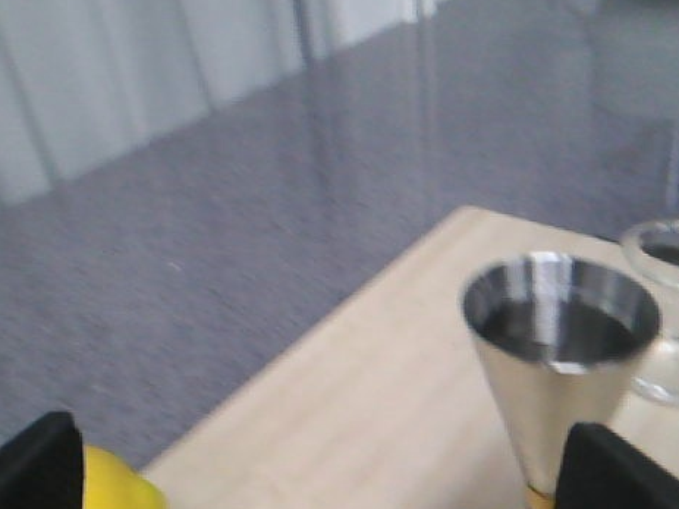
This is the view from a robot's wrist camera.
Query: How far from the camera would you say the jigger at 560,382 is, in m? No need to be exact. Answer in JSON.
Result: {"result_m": 0.17}
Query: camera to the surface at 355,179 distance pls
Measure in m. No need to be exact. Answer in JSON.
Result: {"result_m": 0.57}
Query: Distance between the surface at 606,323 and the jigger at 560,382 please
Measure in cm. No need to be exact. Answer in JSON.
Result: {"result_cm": 3}
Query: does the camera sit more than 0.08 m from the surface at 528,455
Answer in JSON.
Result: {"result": true}
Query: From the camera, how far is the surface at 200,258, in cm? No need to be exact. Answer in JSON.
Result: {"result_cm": 48}
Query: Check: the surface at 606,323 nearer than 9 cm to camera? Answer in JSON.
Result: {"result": false}
